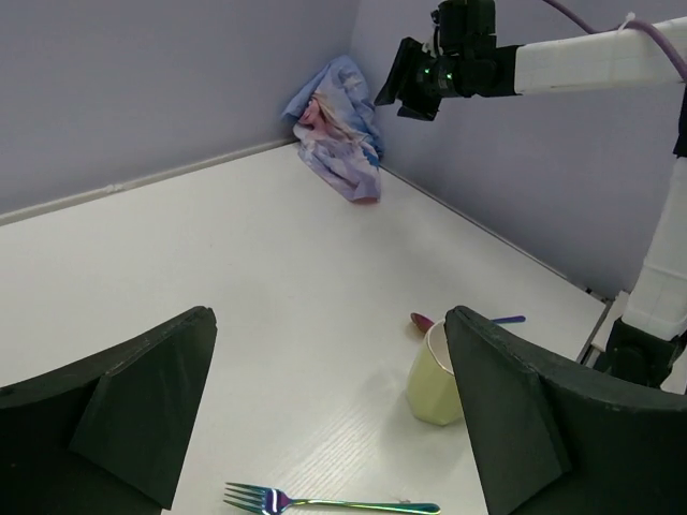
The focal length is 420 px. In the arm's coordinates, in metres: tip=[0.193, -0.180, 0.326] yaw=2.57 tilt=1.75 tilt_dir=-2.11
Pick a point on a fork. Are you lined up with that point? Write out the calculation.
Fork: pixel (259, 499)
Going straight down, the gripper lands: below the image
Error right in the image ≈ -0.015 m
Error up in the image ≈ 0.047 m
Image right, in the arm's axes = (cos(yaw), sin(yaw)) = (cos(2.57), sin(2.57)) = (-0.841, 0.541)
Image up, in the arm's axes = (-sin(yaw), cos(yaw)) = (-0.541, -0.841)
Move = error right × image right + error up × image up = -0.015 × (-0.841, 0.541) + 0.047 × (-0.541, -0.841) = (-0.013, -0.048) m
Goal = tip + move = (0.193, -0.180) + (-0.013, -0.048) = (0.180, -0.228) m
Length of the move = √((-0.013)² + (-0.048)²) = 0.050 m
Lined up (within 0.02 m)? 0.050 ≥ 0.02, so no
